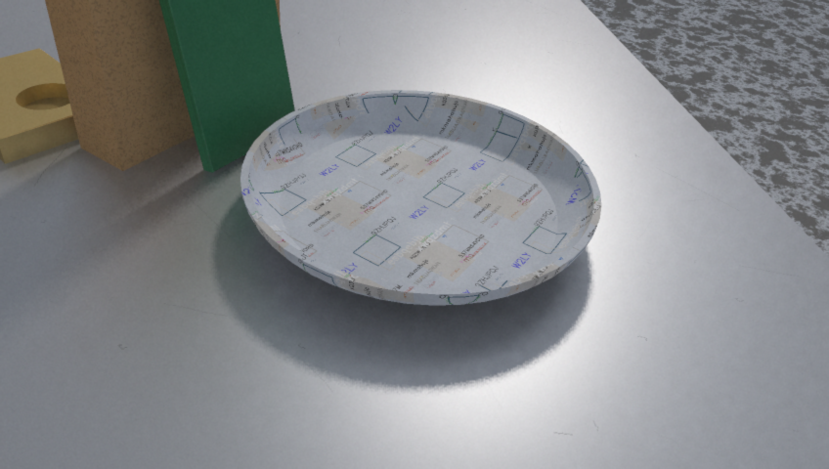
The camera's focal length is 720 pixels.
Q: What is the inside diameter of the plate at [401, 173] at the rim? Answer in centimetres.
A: about 15.7 centimetres
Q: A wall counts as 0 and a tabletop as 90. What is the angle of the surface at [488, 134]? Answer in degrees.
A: about 52°
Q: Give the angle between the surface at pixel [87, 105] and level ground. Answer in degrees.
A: about 90°
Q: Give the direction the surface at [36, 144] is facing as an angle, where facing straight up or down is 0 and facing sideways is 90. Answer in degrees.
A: about 90°
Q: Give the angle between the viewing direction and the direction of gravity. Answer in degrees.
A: about 52°
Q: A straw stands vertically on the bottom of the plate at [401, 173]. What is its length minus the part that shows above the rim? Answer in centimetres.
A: about 1.6 centimetres
